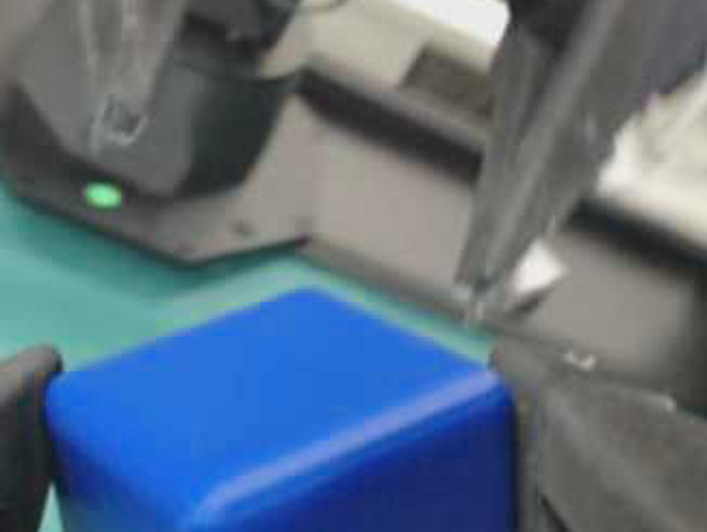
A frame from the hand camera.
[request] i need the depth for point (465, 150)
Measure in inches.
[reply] 31
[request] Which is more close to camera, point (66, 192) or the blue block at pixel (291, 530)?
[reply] blue block at pixel (291, 530)
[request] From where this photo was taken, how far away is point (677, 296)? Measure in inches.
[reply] 32
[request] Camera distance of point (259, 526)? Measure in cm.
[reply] 13
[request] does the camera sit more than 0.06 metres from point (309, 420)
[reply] Yes.
